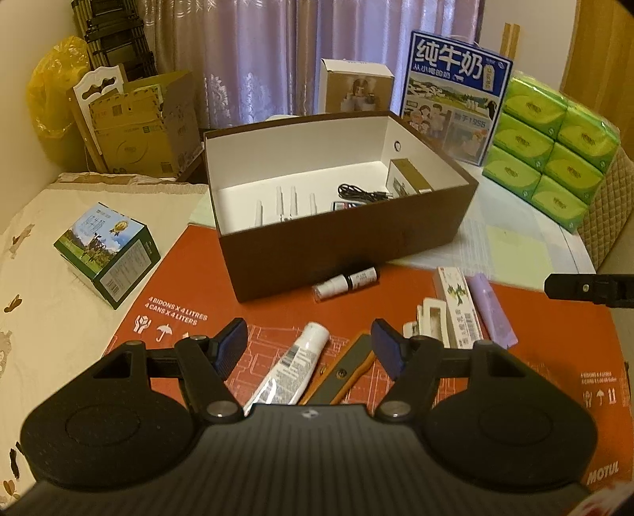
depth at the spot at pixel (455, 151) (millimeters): 609
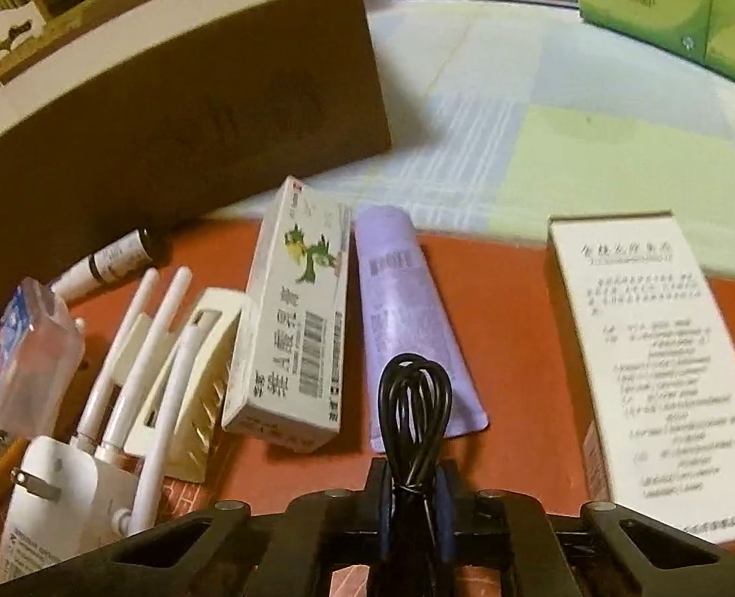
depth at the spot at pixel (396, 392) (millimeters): 145
